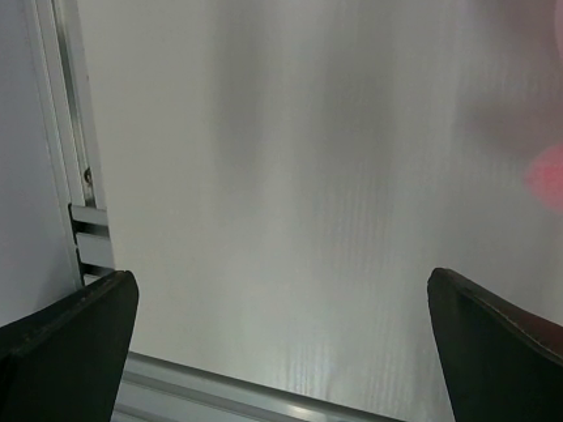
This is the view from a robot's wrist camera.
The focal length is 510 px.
**Question:** Distance of the aluminium rail @ (68, 165) relative to the spot at (271, 93)? Round it. Don't use digits.
**Answer:** Fifteen centimetres

**Question:** Which is closer to the camera if you compare the aluminium rail @ (68, 165) and the spot at (318, 175)?
**Answer:** The spot at (318, 175)

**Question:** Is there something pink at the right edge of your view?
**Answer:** Yes, there is.

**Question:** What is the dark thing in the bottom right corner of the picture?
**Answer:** One of your gripper's fingers.

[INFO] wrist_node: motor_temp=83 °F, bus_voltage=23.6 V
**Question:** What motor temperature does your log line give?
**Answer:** The log line gives a motor temperature of 83 °F.

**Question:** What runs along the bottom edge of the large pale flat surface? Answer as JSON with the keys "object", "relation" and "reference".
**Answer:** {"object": "metal rail", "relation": "next to", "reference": "large pale flat surface"}

